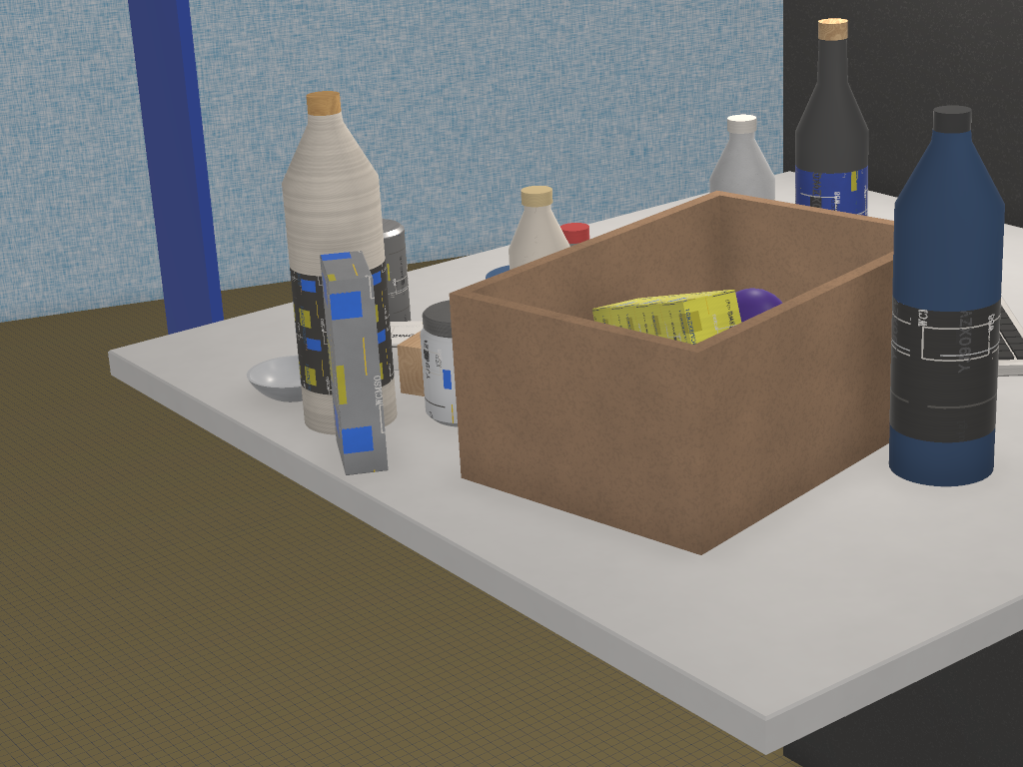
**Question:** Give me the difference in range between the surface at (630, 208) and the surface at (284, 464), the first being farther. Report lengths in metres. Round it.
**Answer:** 3.8

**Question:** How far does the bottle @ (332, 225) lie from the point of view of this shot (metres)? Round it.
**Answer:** 1.7

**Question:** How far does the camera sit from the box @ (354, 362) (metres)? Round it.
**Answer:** 1.7

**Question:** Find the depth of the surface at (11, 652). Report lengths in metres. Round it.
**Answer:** 3.3

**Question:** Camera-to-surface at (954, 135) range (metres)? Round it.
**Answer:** 1.5

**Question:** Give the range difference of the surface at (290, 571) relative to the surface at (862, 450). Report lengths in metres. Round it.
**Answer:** 1.9

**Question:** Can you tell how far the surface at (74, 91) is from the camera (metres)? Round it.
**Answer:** 4.9

